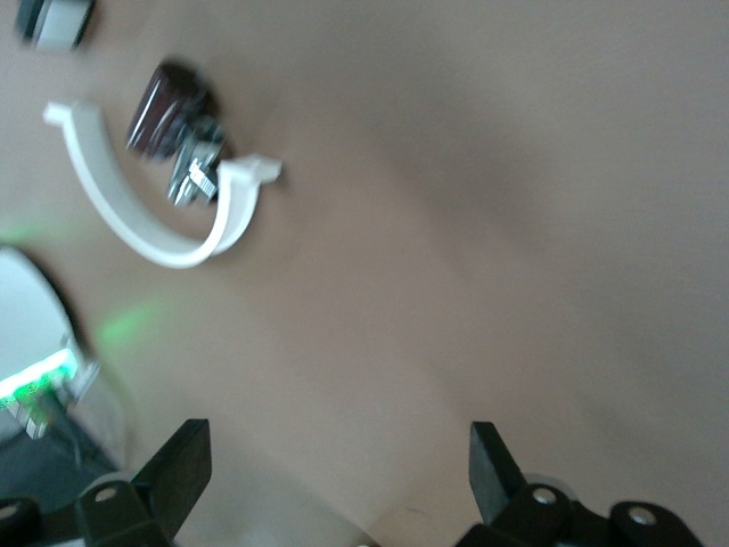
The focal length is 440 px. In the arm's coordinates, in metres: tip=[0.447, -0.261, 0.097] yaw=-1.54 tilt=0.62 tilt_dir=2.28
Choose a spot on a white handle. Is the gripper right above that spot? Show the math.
White handle: at (242, 176)
Spot straight below the gripper: (440, 315)
Offset right in the picture ≈ -0.113 m
Offset up in the picture ≈ 0.072 m
Picture right, in the arm's axes = (cos(yaw), sin(yaw)) = (cos(-1.54), sin(-1.54)) = (0.031, -1.000)
Picture up, in the arm's axes = (-sin(yaw), cos(yaw)) = (1.000, 0.031)
Move = offset right · picture right + offset up · picture up = -0.113 · (0.031, -1.000) + 0.072 · (1.000, 0.031) = (0.068, 0.115) m
New position = tip + move = (0.447, -0.261) + (0.068, 0.115) = (0.515, -0.146) m
Distance to move = √(0.068² + 0.115²) = 0.134 m
Lined up (within 0.02 m)? 0.134 ≥ 0.02, so no
